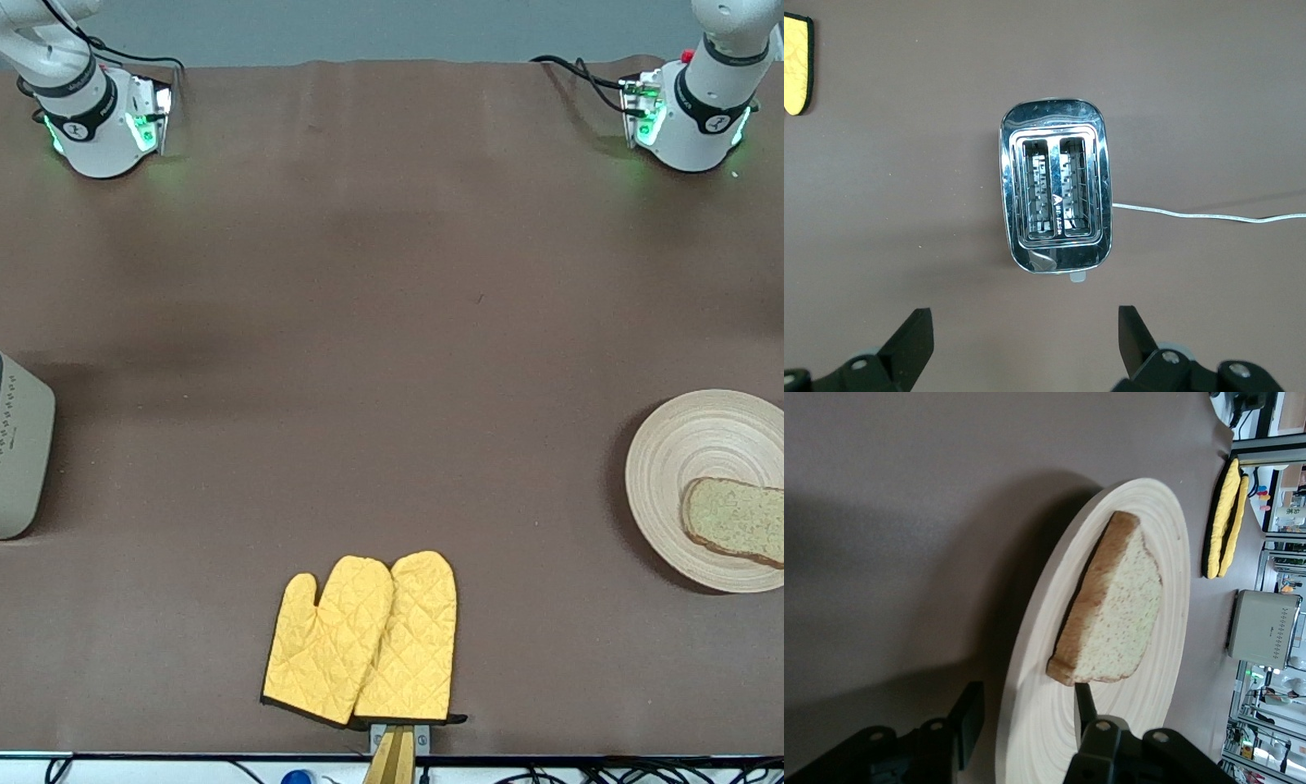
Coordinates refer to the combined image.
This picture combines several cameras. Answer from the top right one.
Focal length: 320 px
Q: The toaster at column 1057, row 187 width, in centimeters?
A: Roughly 15.5 cm.
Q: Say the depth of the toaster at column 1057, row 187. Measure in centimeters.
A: Roughly 44.3 cm.
